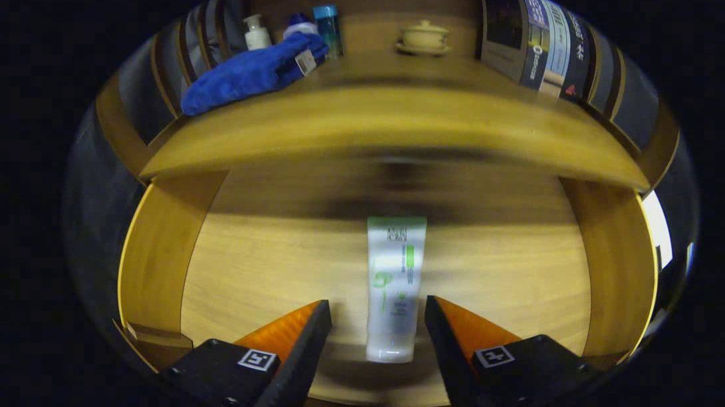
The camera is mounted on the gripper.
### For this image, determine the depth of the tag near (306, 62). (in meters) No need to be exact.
About 0.22m.

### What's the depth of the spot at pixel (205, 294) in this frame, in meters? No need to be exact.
About 0.19m.

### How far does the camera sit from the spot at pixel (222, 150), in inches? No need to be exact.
About 6in.

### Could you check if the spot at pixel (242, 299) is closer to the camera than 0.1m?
No.

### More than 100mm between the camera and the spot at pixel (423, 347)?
Yes.

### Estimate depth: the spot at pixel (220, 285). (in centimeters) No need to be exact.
About 20cm.

